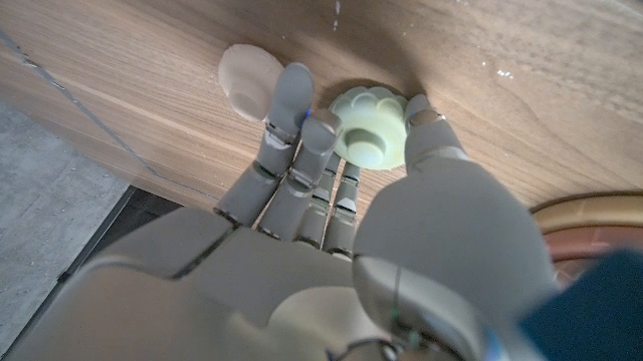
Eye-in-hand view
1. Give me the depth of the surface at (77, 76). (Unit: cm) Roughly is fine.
about 23 cm
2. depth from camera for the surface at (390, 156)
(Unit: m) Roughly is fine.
about 0.14 m
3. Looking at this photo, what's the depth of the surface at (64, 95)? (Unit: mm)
about 287 mm
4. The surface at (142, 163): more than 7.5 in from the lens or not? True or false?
true
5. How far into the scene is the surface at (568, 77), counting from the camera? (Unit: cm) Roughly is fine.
about 10 cm
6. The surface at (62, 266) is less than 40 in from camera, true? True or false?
true
